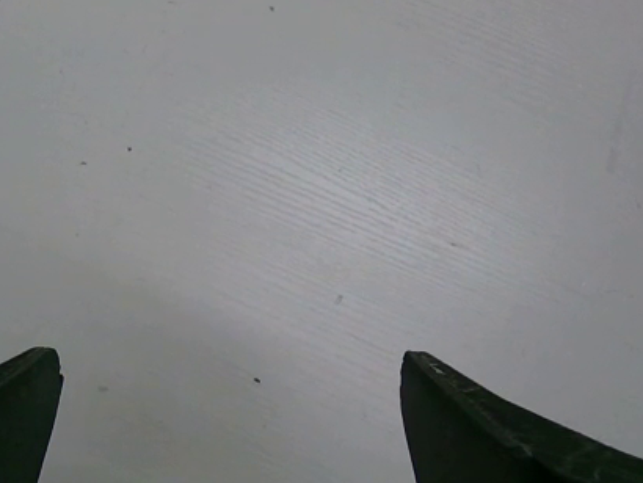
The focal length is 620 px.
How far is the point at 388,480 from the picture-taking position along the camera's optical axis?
0.346m

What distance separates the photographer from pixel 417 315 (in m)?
0.363

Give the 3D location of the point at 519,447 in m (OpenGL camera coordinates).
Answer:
(0.028, -0.029, -0.087)

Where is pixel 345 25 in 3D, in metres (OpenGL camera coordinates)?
(0.013, 0.128, -0.382)

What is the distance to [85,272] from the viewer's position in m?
0.337

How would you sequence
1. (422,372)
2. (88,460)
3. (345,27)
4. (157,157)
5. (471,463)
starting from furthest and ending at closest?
(345,27) > (157,157) > (88,460) > (422,372) > (471,463)

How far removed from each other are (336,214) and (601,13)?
0.207 m

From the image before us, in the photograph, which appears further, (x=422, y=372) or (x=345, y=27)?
(x=345, y=27)

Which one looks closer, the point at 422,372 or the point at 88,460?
the point at 422,372

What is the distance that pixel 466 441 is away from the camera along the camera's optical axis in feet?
0.339

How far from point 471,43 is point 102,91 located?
222 millimetres

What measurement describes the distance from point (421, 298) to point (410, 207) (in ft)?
0.176

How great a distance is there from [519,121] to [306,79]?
13.0 centimetres

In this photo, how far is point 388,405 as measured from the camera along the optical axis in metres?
0.352

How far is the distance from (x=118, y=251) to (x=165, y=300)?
0.039m

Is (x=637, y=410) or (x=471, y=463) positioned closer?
(x=471, y=463)

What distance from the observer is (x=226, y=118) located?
36.3cm

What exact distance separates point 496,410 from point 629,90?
357 mm

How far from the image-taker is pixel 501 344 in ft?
1.207

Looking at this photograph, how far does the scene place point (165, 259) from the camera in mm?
345

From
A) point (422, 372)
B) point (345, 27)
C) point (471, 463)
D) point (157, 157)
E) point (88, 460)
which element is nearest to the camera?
point (471, 463)

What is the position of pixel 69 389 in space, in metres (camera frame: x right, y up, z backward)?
(-0.141, -0.083, -0.326)

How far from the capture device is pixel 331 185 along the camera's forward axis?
367mm
